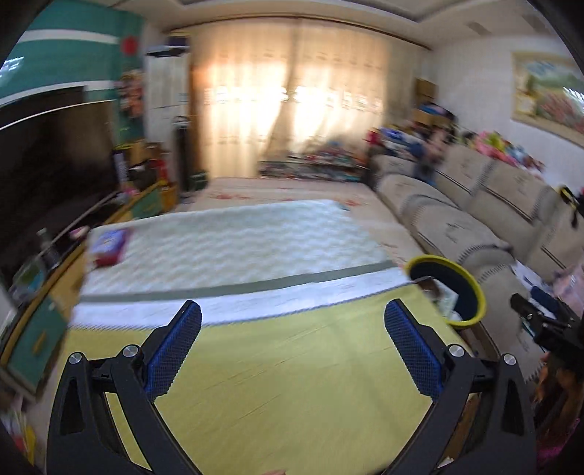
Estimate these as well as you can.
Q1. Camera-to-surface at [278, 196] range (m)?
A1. 2.1m

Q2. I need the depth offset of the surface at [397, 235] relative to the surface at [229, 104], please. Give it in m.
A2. -0.8m

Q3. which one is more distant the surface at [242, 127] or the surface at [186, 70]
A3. the surface at [242, 127]

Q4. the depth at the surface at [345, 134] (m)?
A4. 2.7m

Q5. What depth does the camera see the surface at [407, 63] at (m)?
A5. 2.0m

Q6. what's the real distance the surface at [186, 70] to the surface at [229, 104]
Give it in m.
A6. 0.7m

